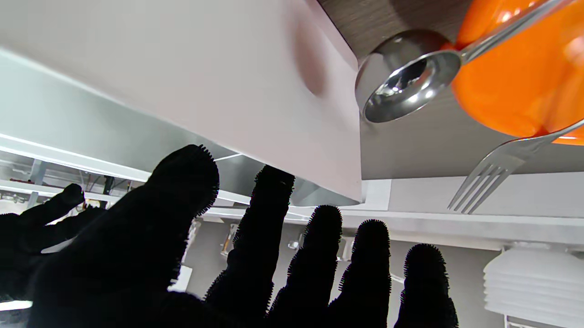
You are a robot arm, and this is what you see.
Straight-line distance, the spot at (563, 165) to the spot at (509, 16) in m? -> Approx. 0.326m
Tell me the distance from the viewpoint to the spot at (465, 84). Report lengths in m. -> Approx. 0.094m
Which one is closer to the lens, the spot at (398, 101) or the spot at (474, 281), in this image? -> The spot at (398, 101)
